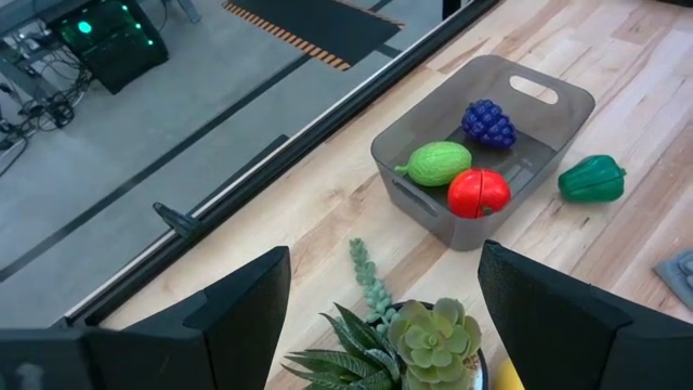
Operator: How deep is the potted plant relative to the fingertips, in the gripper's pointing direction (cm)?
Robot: 10.0 cm.
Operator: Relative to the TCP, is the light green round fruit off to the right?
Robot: Yep.
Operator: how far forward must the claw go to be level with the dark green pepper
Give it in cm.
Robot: 22.5 cm.
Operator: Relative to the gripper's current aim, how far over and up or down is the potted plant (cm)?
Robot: Right by 3.2 cm / down by 12.7 cm.
